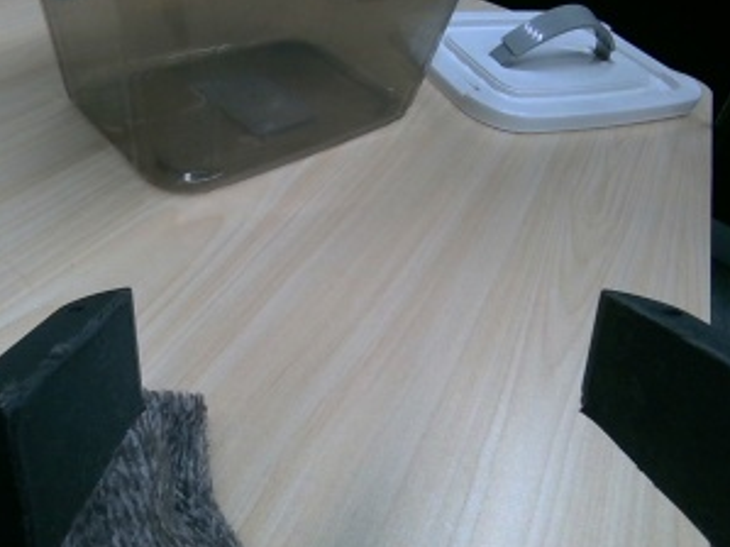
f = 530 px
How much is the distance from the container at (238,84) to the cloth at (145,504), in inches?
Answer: 6.9
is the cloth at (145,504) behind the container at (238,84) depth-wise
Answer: no
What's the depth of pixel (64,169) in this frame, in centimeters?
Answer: 25.4
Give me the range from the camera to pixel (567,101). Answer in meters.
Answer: 0.401
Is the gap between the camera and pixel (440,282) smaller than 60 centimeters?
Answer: yes
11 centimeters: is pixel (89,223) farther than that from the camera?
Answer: yes
